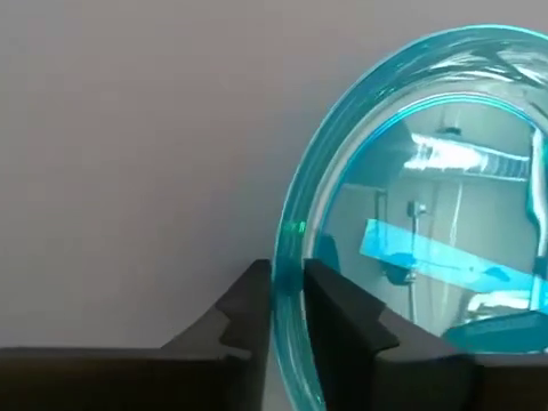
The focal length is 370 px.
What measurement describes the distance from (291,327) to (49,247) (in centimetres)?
7.1

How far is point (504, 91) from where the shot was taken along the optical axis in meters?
0.130

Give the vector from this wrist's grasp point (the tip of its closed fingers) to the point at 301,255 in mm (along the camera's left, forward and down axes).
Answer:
(-5, 2, -5)

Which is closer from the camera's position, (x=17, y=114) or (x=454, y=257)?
(x=17, y=114)

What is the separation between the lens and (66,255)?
97 millimetres

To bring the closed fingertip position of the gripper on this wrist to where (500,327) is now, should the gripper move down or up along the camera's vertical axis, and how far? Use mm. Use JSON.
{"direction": "down", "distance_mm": 23}

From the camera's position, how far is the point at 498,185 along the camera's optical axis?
5.29 inches

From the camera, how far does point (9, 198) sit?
91mm

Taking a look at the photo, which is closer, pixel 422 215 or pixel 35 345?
pixel 35 345

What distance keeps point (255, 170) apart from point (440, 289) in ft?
0.248

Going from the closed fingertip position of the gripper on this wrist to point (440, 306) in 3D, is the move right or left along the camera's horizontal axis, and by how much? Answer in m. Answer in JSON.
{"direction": "right", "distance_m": 0.054}

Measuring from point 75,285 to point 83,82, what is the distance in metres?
0.055

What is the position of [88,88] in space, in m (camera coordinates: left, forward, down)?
(0.050, 0.096, -0.032)

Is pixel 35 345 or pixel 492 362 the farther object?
pixel 35 345

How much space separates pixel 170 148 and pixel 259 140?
0.027 metres

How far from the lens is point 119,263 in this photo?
10.2cm

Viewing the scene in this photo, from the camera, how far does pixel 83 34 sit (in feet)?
0.311

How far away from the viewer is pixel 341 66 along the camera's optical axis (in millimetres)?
121

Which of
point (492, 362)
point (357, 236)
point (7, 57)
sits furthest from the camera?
point (357, 236)

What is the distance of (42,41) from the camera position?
0.301ft

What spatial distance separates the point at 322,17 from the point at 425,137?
0.165 feet

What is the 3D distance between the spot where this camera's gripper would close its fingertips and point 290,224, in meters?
0.015

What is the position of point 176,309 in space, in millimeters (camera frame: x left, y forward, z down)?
(29, 108, 31)

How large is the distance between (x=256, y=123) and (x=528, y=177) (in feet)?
0.330

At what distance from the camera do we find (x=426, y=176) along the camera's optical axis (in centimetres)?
12.4

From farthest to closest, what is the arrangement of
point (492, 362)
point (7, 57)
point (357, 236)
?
1. point (357, 236)
2. point (7, 57)
3. point (492, 362)

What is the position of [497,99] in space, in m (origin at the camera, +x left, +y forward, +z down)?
(-0.075, 0.129, -0.036)
